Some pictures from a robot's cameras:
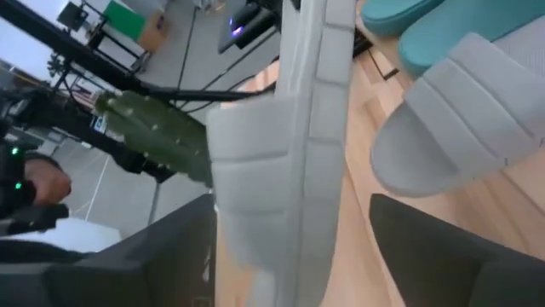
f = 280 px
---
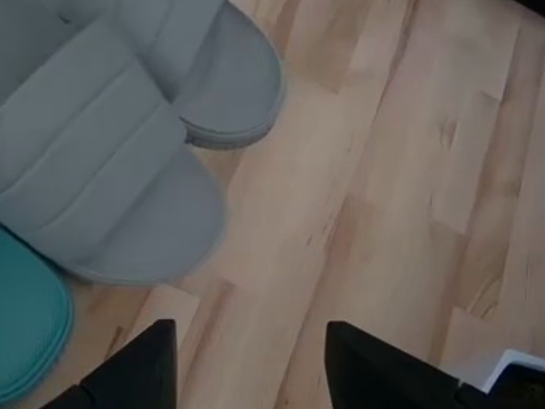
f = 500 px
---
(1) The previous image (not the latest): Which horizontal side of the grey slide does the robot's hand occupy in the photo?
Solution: Left.
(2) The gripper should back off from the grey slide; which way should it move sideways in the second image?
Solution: Right.
